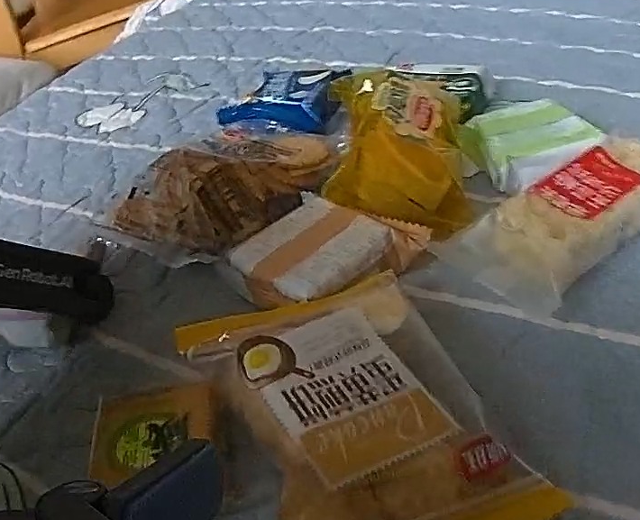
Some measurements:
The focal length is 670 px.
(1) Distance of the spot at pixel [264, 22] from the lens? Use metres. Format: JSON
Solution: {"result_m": 0.463}
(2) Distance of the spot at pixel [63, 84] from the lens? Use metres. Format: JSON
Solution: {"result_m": 0.455}
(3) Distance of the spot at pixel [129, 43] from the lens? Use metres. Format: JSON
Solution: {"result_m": 0.495}
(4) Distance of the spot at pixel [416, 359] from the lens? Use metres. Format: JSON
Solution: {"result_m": 0.167}
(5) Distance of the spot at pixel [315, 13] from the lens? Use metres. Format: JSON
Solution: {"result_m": 0.458}
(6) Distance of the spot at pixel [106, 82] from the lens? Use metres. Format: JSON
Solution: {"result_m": 0.430}
